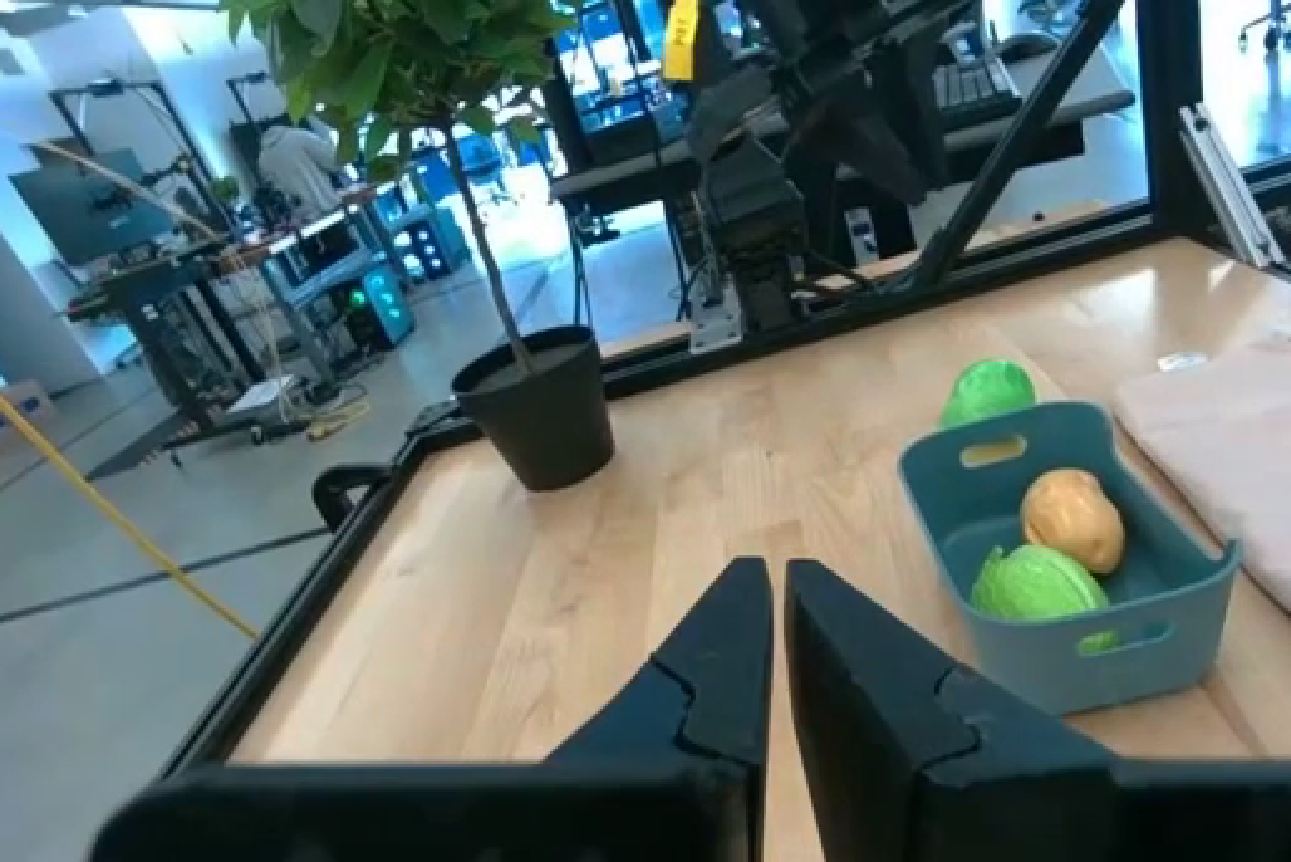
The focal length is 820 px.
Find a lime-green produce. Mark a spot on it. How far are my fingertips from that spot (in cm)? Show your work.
Where the fingertips would meet: pixel (783, 602), depth: about 11.0 cm
Lime-green produce: pixel (993, 390), depth: about 48.7 cm
Forward = object depth - fingertip depth = 48.7 - 11.0 = 37.7 cm
Right of the fingertips: about 16.1 cm
Down from the fingertips: about -6.1 cm
Distance = sqrt(forward^2 + right^2 + down^2) = sqrt(37.7^2 + 16.1^2 + (-6.1)^2) = 41.4 cm
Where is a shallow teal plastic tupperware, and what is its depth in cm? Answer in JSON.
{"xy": [1161, 616], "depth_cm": 29.8}
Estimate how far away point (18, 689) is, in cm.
262.7
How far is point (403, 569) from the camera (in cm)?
61.0
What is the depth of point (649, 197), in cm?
121.4
